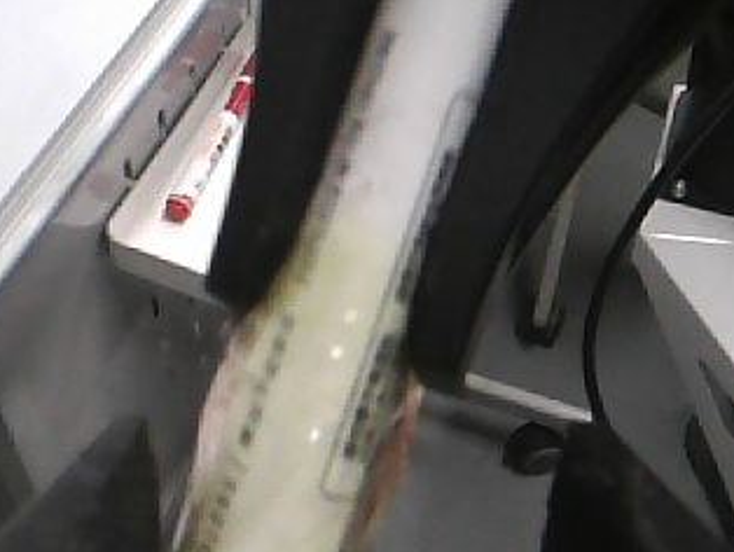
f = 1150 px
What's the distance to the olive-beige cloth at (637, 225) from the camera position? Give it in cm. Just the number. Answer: No olive-beige cloth in view
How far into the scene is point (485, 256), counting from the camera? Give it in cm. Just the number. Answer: 10.9
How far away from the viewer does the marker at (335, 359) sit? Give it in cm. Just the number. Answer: 10.8
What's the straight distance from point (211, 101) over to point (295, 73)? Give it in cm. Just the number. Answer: 59.1
